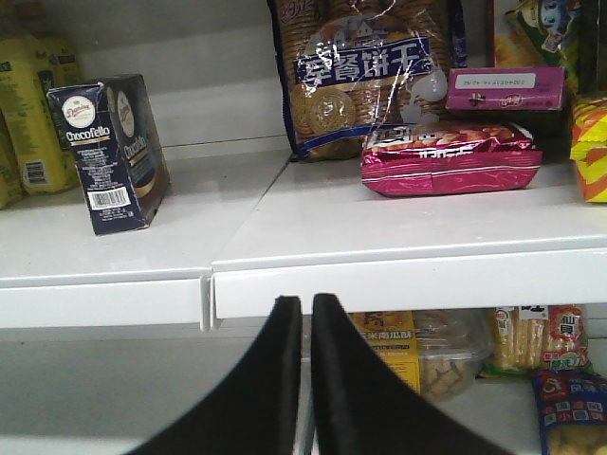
Prompt: What's the range from the camera to the spot at <341, 391>? Use a full sentence.
Response: Seen from the camera, the spot at <341, 391> lies at a depth of 75 mm.

Prompt: Pick the nearer of the spot at <574, 206> and the spot at <267, 66>. Use a full sentence.
Response: In the depth comparison of the spot at <574, 206> and the spot at <267, 66>, the closer one is the spot at <574, 206>.

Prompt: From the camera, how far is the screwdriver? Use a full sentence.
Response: This photo doesn't show any screwdriver.

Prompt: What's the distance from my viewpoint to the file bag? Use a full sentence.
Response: I can't find the file bag in this picture.

